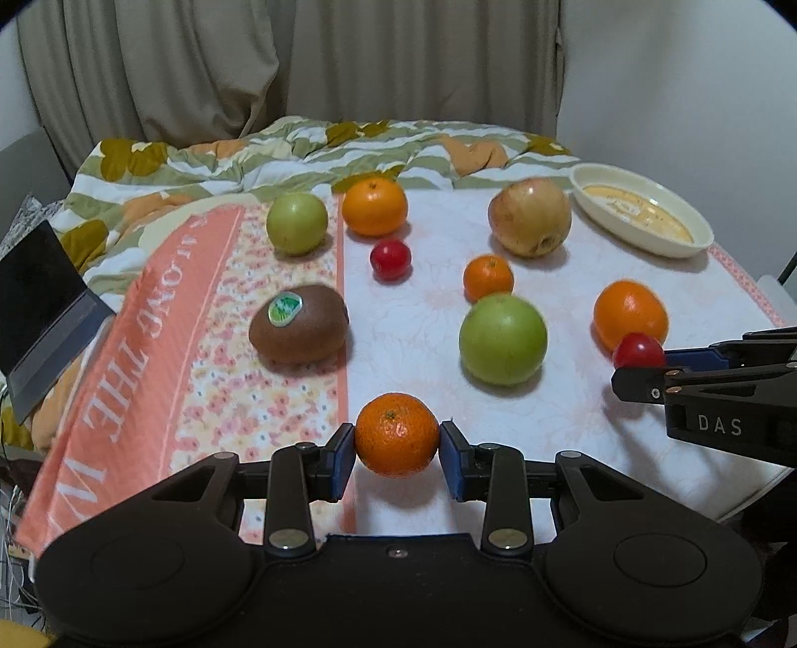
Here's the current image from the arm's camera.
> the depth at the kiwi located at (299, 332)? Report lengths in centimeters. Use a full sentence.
The camera is separated from the kiwi located at (299, 332) by 20.7 cm.
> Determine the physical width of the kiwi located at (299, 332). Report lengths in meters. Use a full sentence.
The true width of the kiwi located at (299, 332) is 0.062 m.
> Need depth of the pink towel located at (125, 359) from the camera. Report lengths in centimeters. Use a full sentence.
The estimated depth of the pink towel located at (125, 359) from the camera is 20.7 cm.
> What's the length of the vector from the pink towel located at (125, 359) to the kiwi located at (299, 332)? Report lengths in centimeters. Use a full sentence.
The Euclidean distance from the pink towel located at (125, 359) to the kiwi located at (299, 332) measures 13.4 cm.
